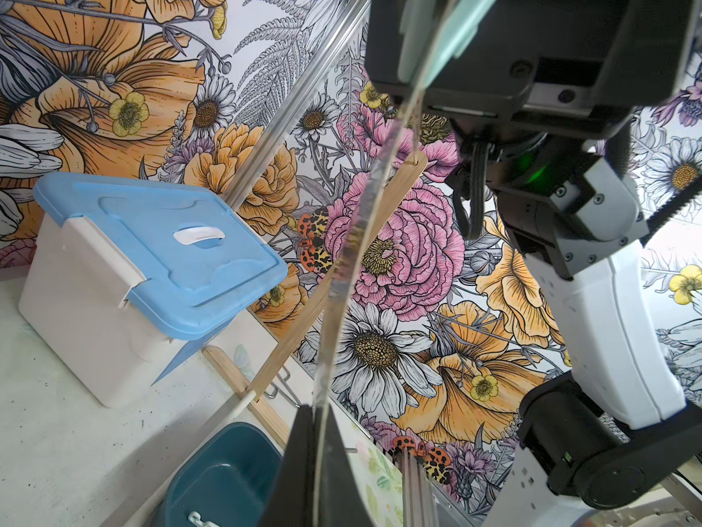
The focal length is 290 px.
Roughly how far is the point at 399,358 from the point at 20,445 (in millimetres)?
667

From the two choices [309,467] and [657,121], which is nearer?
[309,467]

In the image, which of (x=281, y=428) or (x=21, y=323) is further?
(x=281, y=428)

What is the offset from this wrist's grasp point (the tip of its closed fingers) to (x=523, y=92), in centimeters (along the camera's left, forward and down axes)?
(-8.3, 3.6, -11.5)

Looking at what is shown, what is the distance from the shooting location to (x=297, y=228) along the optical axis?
2.480 feet

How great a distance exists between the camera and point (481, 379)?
735mm

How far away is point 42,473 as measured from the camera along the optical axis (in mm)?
260

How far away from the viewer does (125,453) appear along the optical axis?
322mm

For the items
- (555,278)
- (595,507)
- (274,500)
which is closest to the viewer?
(274,500)

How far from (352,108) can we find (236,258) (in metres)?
0.457

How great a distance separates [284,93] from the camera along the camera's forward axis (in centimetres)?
66.8

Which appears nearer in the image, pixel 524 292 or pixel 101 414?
pixel 101 414

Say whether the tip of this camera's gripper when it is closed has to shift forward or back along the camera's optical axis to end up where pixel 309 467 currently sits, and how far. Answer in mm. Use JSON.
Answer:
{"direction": "back", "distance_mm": 26}

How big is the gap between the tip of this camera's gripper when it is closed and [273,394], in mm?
526

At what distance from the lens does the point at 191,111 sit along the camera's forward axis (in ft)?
1.566

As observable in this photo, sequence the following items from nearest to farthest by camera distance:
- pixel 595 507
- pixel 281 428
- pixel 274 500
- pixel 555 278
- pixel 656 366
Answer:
pixel 274 500
pixel 555 278
pixel 656 366
pixel 595 507
pixel 281 428

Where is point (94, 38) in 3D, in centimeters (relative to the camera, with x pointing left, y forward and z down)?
(29.1, 29.6, -23.9)

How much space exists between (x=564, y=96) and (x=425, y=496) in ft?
2.591

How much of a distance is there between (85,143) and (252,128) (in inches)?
13.93

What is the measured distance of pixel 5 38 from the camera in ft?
0.774

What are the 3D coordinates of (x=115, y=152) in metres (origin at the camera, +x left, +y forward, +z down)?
(0.359, 0.406, -0.158)

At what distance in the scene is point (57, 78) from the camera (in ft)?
0.950

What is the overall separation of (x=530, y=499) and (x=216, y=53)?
0.687 m

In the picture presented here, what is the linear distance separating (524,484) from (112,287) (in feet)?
1.543

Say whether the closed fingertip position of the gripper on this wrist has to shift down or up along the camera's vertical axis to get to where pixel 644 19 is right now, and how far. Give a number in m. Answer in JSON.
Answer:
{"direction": "up", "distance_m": 0.114}

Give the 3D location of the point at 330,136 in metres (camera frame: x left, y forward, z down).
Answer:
(0.055, 0.715, -0.292)

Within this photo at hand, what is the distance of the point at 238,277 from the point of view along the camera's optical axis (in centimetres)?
41.8
